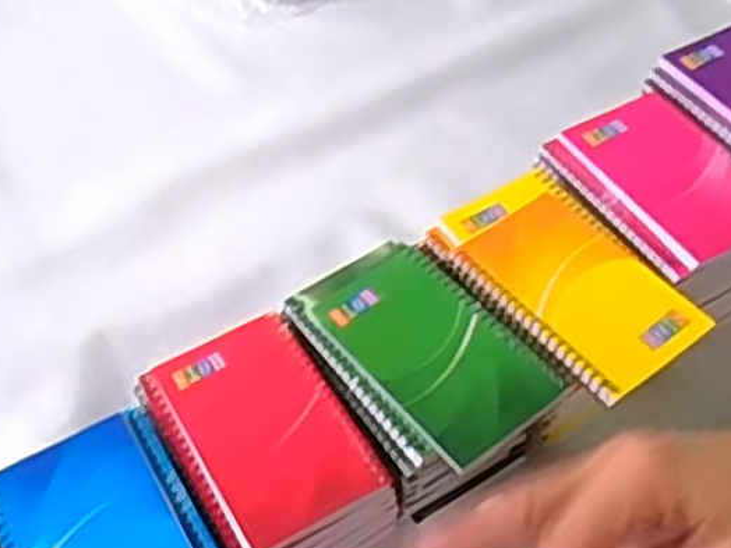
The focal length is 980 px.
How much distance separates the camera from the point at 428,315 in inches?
21.88

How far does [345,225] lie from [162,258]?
133mm

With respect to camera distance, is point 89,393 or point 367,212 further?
point 367,212

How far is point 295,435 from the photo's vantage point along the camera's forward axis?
521mm

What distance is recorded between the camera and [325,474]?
0.506m

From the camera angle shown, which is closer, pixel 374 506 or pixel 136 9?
pixel 374 506

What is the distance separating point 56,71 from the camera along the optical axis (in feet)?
2.657

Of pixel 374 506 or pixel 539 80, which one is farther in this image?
pixel 539 80

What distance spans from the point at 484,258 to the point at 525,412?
0.101m

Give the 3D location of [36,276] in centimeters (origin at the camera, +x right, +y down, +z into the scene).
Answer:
(-22.9, 0.2, 67.4)

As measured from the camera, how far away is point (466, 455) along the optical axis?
502 mm

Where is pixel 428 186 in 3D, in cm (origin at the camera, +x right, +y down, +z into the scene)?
(4.8, -6.6, 74.6)

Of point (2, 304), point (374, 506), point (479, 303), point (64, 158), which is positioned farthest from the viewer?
point (64, 158)

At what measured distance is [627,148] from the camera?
0.620 metres

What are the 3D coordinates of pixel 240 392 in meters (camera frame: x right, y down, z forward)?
(-0.069, 0.066, 0.538)

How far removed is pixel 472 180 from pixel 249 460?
324 mm

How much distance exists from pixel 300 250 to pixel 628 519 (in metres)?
0.408

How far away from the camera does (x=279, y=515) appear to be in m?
0.494

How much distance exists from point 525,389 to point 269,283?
220 mm

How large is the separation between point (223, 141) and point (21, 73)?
188 mm

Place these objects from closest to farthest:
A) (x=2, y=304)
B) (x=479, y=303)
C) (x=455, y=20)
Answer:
1. (x=479, y=303)
2. (x=2, y=304)
3. (x=455, y=20)

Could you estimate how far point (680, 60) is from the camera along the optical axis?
2.157 ft

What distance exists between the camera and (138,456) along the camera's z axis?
502mm
